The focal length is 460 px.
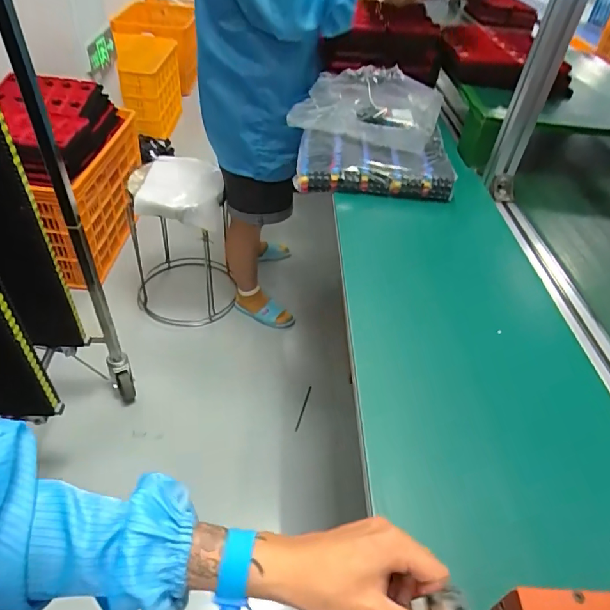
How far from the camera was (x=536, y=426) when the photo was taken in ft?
2.75

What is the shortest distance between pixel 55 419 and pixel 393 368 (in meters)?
0.90

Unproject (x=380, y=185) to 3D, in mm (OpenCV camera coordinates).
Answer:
(140, -220, 843)

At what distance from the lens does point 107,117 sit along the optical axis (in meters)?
1.81

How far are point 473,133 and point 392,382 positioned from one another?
0.55m

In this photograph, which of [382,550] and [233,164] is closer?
[382,550]

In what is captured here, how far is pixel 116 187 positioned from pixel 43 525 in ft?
4.96

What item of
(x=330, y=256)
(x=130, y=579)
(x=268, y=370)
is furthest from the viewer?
(x=330, y=256)

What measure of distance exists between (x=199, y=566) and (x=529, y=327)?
0.70m

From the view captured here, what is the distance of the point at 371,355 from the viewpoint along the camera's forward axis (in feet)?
2.75

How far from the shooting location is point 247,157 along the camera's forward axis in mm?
1178

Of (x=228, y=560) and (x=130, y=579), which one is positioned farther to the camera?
(x=228, y=560)

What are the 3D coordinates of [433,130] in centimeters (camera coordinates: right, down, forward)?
(25.8, -34.9, 91.5)

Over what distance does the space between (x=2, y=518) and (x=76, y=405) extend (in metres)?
1.04

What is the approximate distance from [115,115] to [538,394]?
1790 millimetres

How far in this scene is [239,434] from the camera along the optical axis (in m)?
1.27

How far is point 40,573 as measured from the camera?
305mm

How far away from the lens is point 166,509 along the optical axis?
332 millimetres

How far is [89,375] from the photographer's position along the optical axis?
1338mm

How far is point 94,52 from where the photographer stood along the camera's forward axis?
1996 mm

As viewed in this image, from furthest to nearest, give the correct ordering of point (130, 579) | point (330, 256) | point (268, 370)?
point (330, 256) → point (268, 370) → point (130, 579)

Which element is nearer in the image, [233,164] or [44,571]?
[44,571]

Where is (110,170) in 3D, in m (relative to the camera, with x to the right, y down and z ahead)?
(-0.659, -0.455, 1.543)
